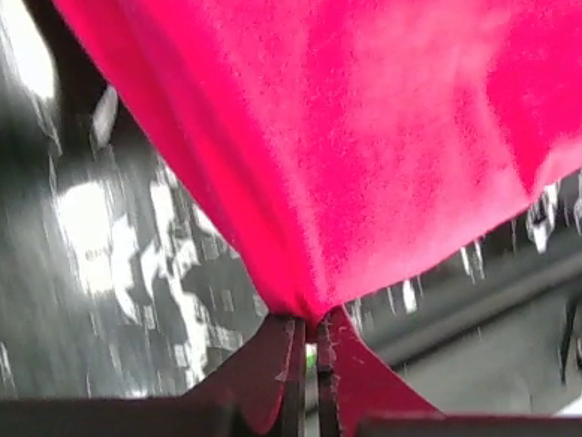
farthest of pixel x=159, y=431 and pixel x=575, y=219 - pixel x=575, y=219
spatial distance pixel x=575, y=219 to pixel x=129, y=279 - 28.1 centimeters
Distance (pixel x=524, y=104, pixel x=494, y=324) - 18.8 centimeters
